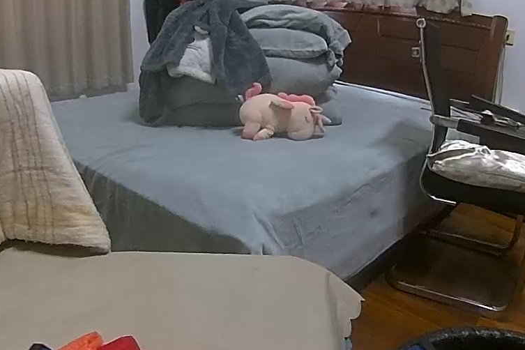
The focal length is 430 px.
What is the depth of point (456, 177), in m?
1.186
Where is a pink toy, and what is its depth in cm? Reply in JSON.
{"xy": [265, 113], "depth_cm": 142.3}
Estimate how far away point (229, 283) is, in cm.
59.9
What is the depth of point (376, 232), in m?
1.302
